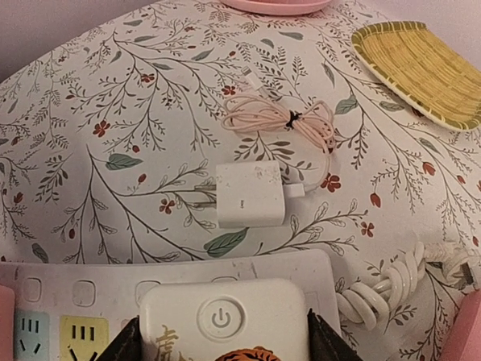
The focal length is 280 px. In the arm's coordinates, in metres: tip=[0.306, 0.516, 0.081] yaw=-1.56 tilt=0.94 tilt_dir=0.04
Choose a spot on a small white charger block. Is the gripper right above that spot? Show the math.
Small white charger block: at (247, 196)
Spot straight below the gripper: (227, 332)
Offset right in the image: about 0.012 m
Offset up in the image: about 0.079 m
Image right, in the arm's axes = (cos(yaw), sin(yaw)) = (cos(-1.56), sin(-1.56)) = (0.011, -1.000)
Image up, in the arm's axes = (-sin(yaw), cos(yaw)) = (1.000, 0.011)
Move = offset right * image right + offset up * image up = 0.012 * (0.011, -1.000) + 0.079 * (1.000, 0.011) = (0.079, -0.011) m
Goal = tip + move = (0.306, 0.516) + (0.079, -0.011) = (0.385, 0.505) m
Length of the move = sqrt(0.079^2 + (-0.011)^2) = 0.080 m
Lined up (within 0.02 m)? 0.080 >= 0.02, so no
